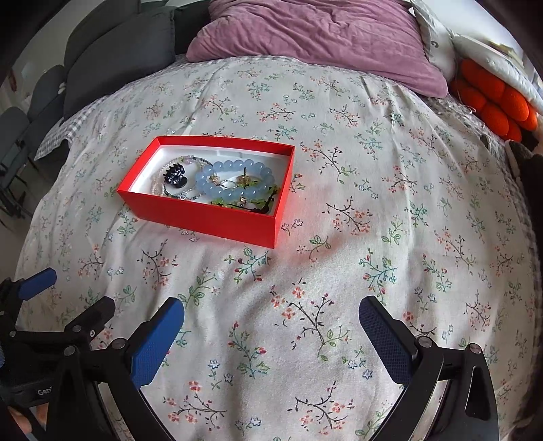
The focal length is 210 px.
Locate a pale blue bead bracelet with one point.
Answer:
(234, 183)

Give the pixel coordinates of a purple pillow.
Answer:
(315, 37)

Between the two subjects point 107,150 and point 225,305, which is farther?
point 107,150

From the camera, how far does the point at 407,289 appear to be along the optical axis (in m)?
0.178

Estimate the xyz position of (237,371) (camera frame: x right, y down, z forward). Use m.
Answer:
(-0.030, 0.114, 0.153)

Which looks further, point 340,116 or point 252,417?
point 340,116

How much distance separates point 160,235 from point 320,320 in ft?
0.612

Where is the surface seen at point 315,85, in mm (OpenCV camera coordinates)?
(81, -287, 309)

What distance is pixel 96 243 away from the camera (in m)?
0.206

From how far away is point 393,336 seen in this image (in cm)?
6.9

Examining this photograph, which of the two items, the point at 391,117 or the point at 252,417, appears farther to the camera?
the point at 391,117

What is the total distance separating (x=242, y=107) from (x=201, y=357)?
1.175ft

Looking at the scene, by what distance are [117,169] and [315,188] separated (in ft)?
1.041

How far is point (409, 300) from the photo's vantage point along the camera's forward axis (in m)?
0.172

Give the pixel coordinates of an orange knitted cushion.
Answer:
[492, 101]

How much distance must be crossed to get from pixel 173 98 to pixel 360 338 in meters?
0.496

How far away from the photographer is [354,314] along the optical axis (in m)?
0.172

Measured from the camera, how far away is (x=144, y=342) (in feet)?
0.212

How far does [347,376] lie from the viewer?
143 mm

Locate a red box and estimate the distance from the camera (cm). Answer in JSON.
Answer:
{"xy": [217, 221], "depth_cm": 18.2}

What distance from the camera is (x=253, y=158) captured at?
0.211m
